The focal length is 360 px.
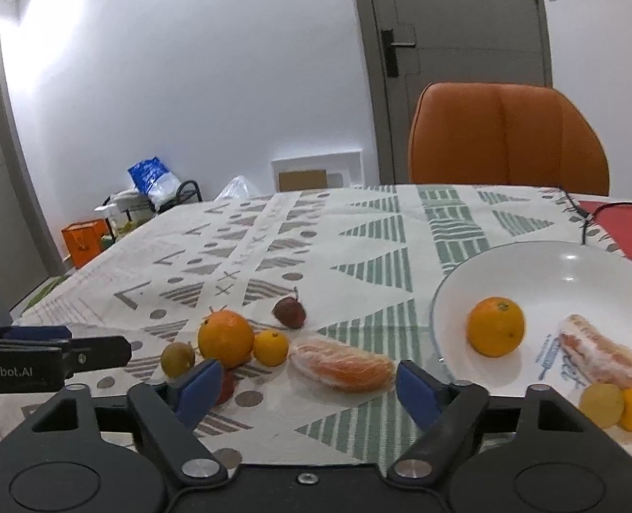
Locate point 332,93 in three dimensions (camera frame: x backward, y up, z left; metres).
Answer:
(-1.590, 0.769, -0.081)

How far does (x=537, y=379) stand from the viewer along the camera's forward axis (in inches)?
7.17

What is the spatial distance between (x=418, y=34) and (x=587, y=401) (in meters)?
1.658

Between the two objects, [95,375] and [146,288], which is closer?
[95,375]

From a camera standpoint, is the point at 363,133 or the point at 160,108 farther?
the point at 160,108

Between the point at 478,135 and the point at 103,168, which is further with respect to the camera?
the point at 103,168

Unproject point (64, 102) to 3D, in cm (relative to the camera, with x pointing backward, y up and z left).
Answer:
(-185.9, 107.9, 168.8)

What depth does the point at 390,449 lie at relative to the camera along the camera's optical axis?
168 mm

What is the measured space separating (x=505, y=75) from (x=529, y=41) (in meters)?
0.227

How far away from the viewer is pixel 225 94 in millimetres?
1689

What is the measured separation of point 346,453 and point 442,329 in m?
0.088

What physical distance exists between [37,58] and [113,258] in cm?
256.5

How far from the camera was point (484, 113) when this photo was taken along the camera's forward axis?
686 mm

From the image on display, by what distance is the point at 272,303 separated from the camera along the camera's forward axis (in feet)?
1.012

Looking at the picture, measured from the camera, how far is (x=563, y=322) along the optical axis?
20.6 cm

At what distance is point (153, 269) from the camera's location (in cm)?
40.6

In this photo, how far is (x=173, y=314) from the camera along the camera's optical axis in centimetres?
31.8
